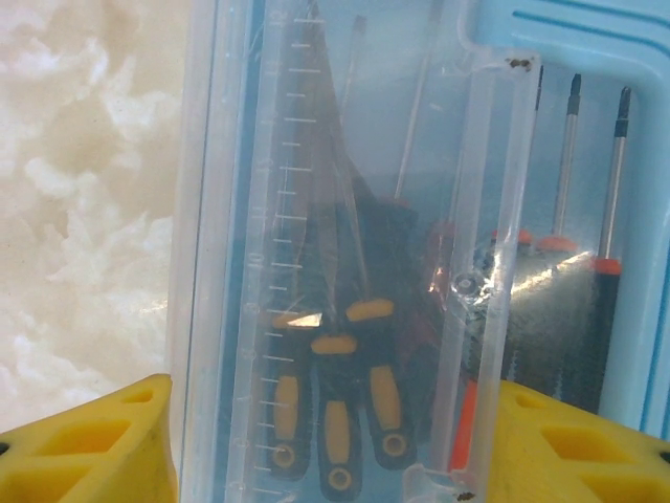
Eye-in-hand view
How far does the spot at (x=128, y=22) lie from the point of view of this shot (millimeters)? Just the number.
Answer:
200
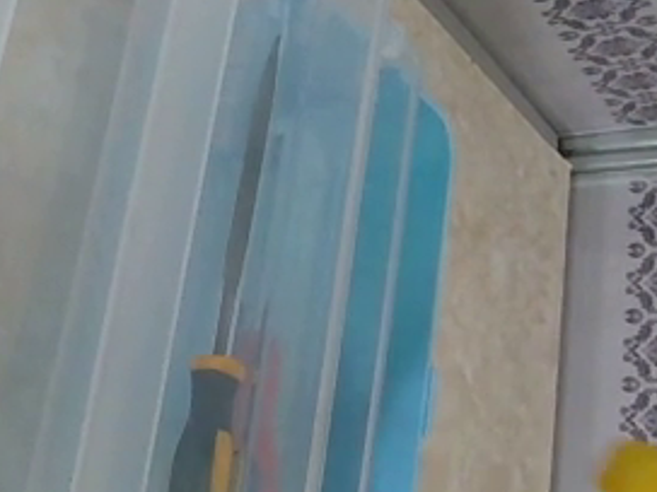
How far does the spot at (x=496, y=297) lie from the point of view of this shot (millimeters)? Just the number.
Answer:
695
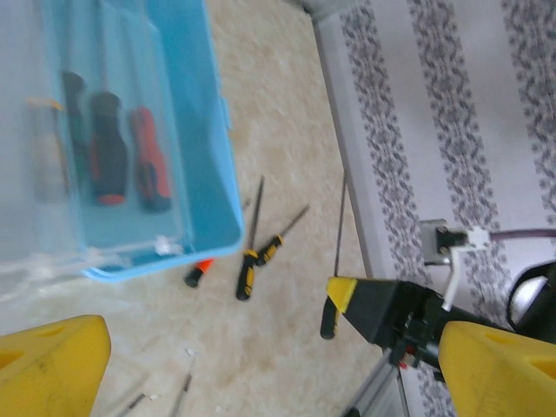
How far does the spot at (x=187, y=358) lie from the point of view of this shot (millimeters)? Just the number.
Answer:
336
